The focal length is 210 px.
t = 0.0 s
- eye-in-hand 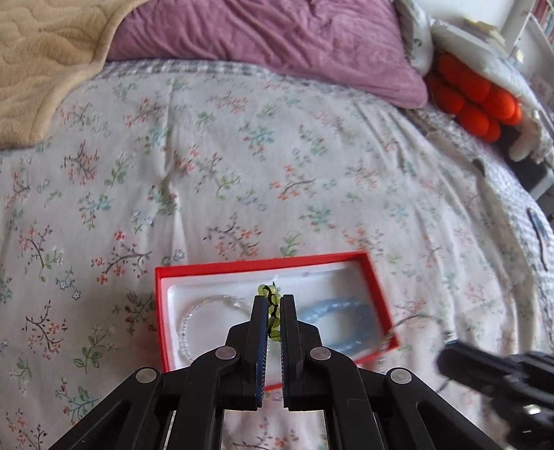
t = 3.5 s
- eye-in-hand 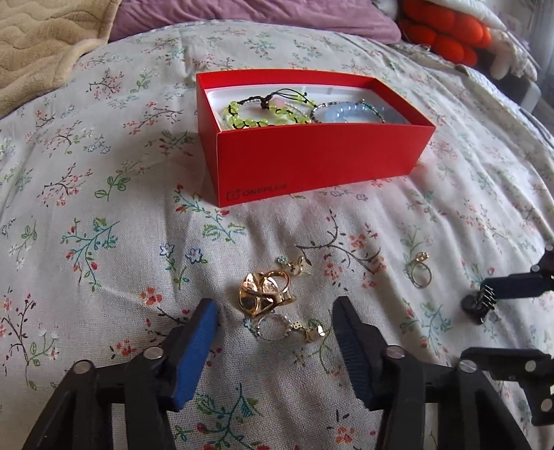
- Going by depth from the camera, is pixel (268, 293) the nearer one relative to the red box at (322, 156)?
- Yes.
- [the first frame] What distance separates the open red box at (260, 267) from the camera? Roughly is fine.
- 8 in.
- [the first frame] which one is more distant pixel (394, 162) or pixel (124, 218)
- Pixel (394, 162).
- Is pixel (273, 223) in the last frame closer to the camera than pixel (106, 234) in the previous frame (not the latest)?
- Yes.
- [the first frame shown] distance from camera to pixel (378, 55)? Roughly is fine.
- 19 in.
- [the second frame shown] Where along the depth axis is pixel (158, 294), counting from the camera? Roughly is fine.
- 5 in.
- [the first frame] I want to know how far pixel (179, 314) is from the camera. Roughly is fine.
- 7 in.
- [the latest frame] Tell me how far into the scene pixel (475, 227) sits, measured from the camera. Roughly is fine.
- 7 in.
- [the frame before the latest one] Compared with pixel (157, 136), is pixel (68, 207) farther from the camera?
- No.
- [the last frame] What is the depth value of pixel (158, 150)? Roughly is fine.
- 7 in.
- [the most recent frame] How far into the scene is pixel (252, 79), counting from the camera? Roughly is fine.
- 7 in.
